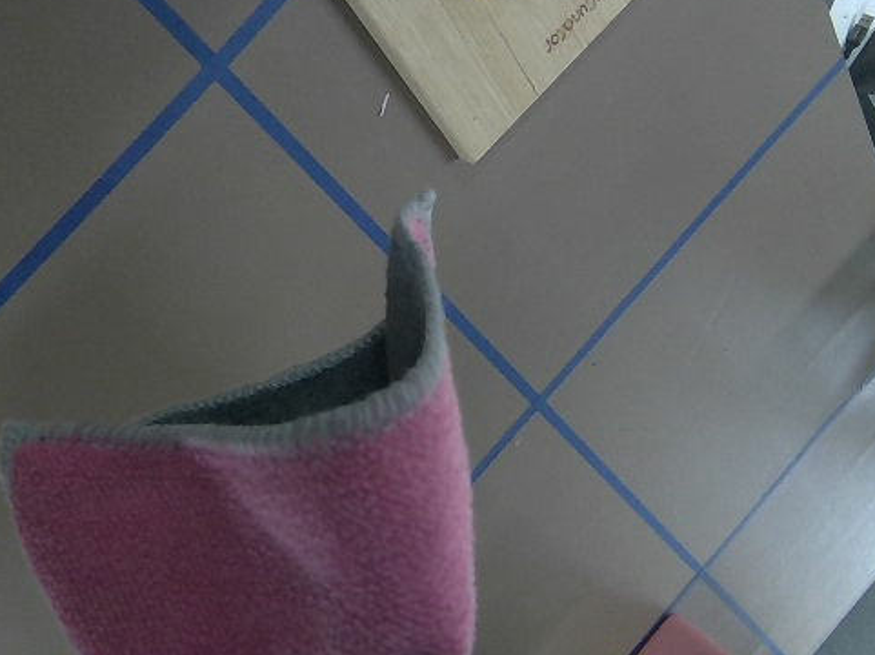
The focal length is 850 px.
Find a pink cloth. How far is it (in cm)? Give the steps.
Pixel: (255, 550)
Endpoints: (12, 511), (464, 447)
Size in the image = √((464 - 12)² + (511 - 447)²) = 457 px
True size ≈ 9.5 cm
Depth = focal length · true size / size in the image = 850 · 9.5 / 457 = 17.7 cm
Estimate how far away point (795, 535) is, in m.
1.02
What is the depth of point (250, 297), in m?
0.53
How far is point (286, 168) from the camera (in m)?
0.51
